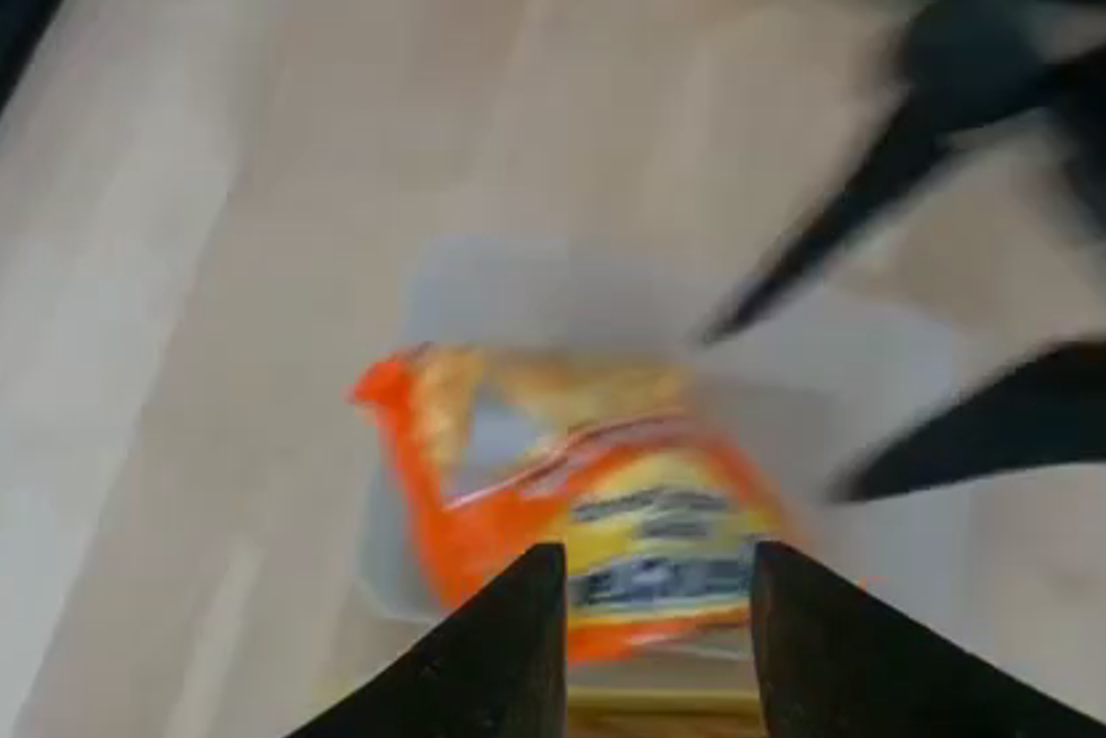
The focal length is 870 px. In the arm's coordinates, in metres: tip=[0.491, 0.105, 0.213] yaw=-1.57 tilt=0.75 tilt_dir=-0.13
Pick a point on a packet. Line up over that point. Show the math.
Packet: at (553, 446)
Spot straight below the gripper: (532, 708)
Error right in the image: about 0.000 m
Error up in the image: about 0.075 m
Image right, in the arm's axes = (cos(yaw), sin(yaw)) = (cos(-1.57), sin(-1.57)) = (0.001, -1.000)
Image up, in the arm's axes = (-sin(yaw), cos(yaw)) = (1.000, 0.001)
Move = error right * image right + error up * image up = 0.000 * (0.001, -1.000) + 0.075 * (1.000, 0.001) = (0.075, 0.000) m
New position = tip + move = (0.491, 0.105) + (0.075, 0.000) = (0.566, 0.105) m
Distance to move = sqrt(0.075^2 + 0.000^2) = 0.075 m
Lined up before the move (within 0.02 m)? 0.075 >= 0.02, so no
